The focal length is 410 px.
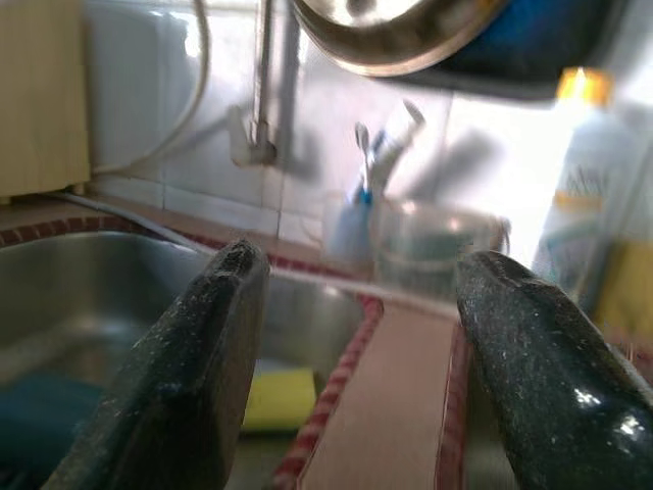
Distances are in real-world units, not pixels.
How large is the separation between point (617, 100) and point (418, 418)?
15.16 inches

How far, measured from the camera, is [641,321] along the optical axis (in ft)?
1.385

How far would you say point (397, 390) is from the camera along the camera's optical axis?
0.283 metres

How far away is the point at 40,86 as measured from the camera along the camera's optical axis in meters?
0.518

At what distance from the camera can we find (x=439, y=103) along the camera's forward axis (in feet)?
1.539

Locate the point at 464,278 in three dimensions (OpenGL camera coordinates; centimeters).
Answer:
(3.3, -0.9, -9.8)

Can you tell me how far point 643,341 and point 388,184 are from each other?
0.312m

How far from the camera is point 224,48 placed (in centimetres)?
53.3

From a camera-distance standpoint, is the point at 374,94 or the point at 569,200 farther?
the point at 374,94

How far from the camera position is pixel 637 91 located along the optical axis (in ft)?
1.351

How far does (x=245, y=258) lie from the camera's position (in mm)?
83

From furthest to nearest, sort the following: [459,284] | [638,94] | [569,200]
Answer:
[638,94] > [569,200] > [459,284]

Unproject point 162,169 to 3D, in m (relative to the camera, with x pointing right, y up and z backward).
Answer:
(-0.247, 0.103, -0.609)

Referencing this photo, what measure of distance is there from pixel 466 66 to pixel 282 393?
39.6 centimetres

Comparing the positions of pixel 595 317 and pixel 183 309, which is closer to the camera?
pixel 183 309

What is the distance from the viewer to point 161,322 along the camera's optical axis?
68 mm

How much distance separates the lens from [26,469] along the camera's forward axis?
1.073 feet

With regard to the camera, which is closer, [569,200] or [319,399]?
[319,399]

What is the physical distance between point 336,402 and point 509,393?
0.207 meters

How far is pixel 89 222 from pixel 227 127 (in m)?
0.221

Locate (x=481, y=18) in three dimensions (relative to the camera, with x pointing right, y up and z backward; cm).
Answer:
(14.1, 20.2, -37.4)

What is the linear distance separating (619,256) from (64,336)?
0.650 m

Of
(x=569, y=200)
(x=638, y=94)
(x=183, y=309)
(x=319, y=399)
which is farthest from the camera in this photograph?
(x=638, y=94)
